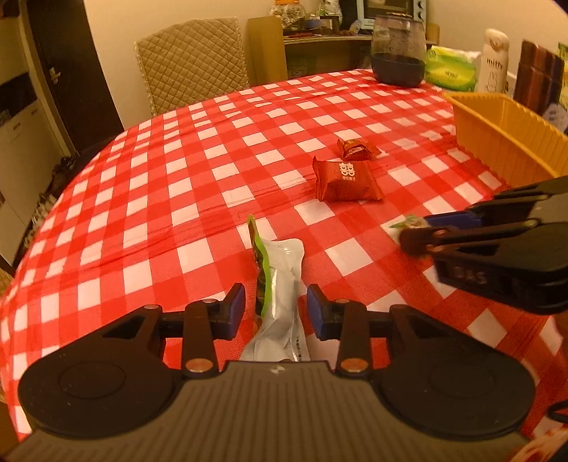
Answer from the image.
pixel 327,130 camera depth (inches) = 13.4
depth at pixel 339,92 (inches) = 17.2
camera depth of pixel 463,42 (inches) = 31.7
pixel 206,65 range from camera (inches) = 35.6
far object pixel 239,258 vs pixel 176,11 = pixel 176,11
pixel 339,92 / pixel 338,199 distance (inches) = 12.0
